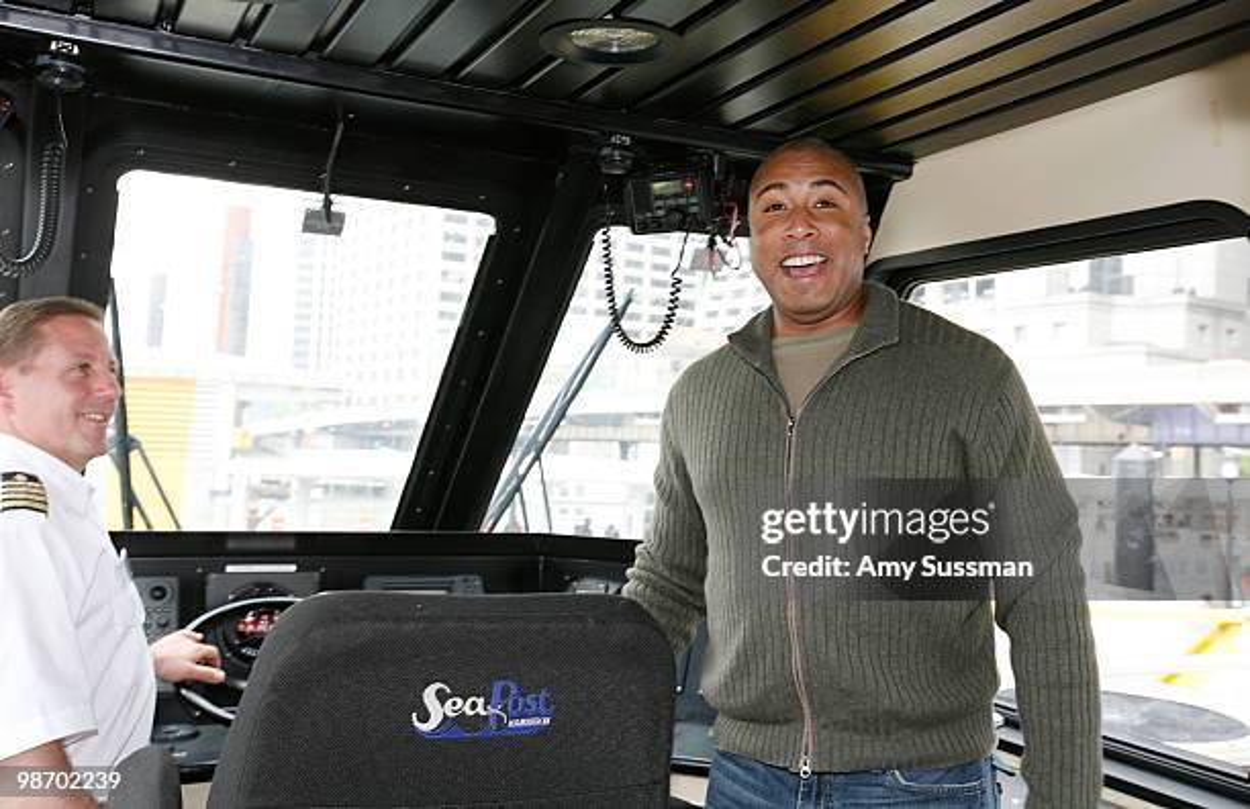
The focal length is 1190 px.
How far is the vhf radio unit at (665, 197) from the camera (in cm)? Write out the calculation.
Edge pixels: (624, 200), (718, 200)
Real span ≈ 26.3 cm
Apparent span = 718 − 624 = 94 px
Depth = focal length × real span ÷ apparent span = 1190 × 26.3 ÷ 94 = 332.9 cm
